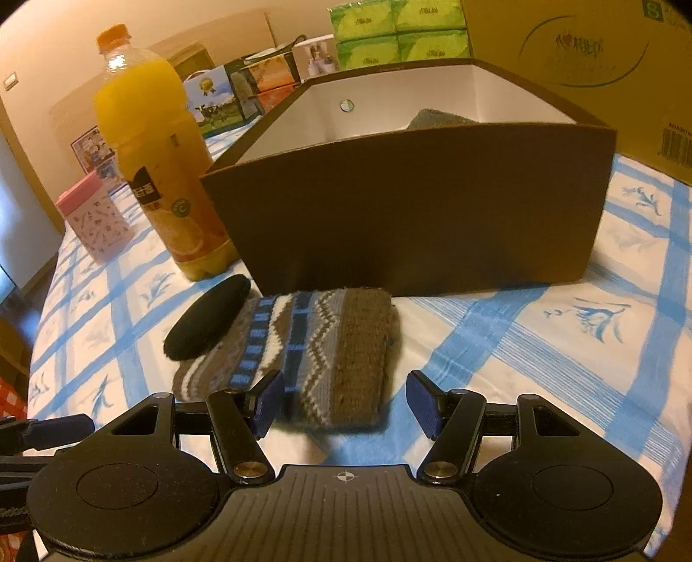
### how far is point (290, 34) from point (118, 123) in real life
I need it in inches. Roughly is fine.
Best guess: 68 in.

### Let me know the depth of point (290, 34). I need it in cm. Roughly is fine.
Somewhere near 133 cm.

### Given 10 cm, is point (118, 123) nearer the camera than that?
no

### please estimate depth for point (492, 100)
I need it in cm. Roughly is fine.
32 cm from the camera.

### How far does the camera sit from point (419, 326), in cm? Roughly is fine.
Depth: 20 cm.

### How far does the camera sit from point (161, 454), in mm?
Looks like 60 mm.

